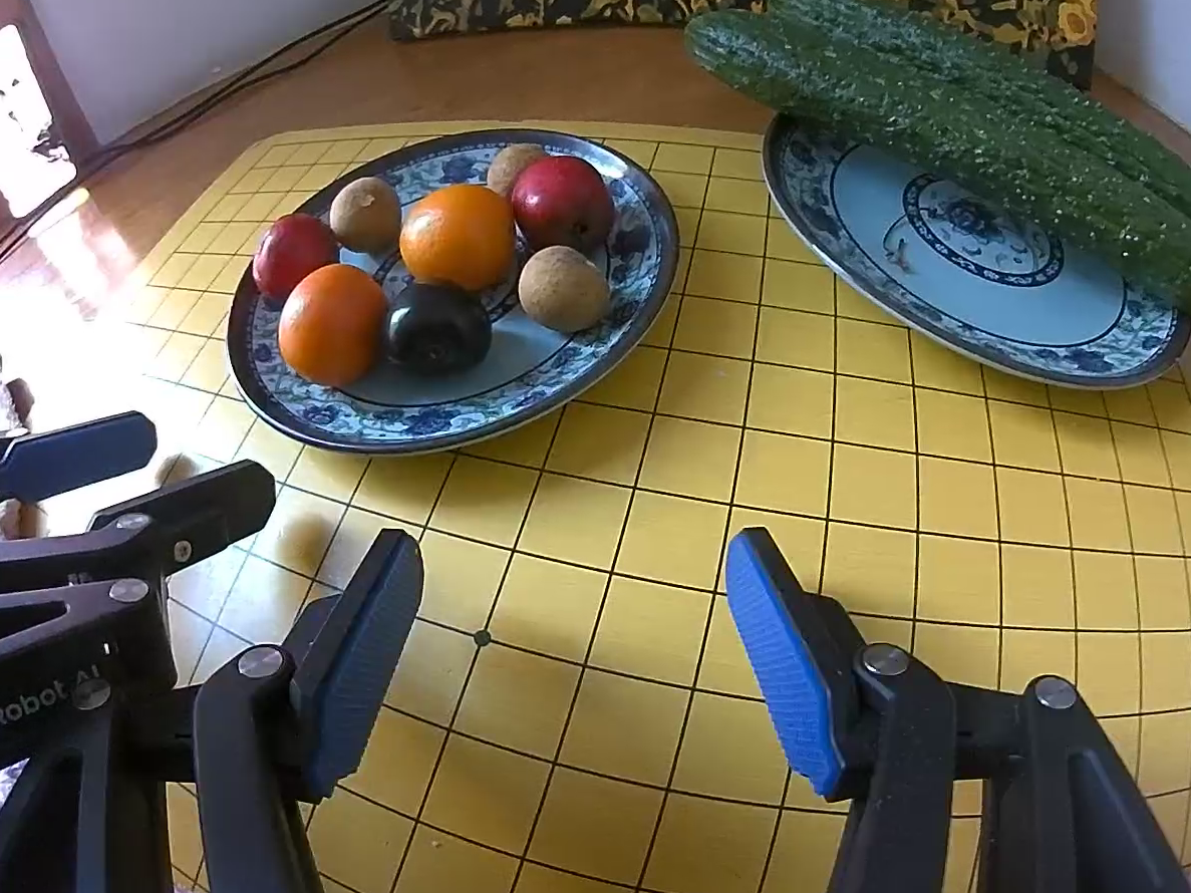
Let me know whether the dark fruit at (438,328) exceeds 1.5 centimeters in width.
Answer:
Yes
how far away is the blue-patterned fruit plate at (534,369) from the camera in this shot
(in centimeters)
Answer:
Roughly 16.7 centimeters from the viewpoint.
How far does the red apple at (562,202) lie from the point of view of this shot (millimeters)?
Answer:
It's 173 millimeters away.
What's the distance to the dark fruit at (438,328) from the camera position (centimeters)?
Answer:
Depth: 15.4 centimeters.
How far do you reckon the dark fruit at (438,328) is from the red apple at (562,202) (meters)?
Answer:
roughly 0.053 meters
